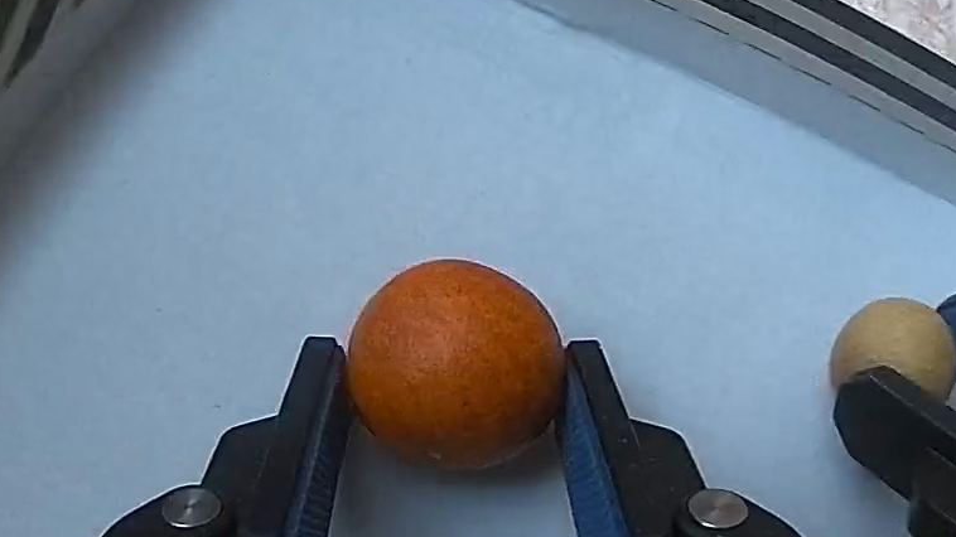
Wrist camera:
Looking at the chevron-striped cardboard tray and the large orange, the camera sits closer to the large orange.
The physical width of the large orange comes out to 1.2 in.
Straight-line distance, the chevron-striped cardboard tray at [319, 48] to the large orange at [453, 361]: 3.4 in.
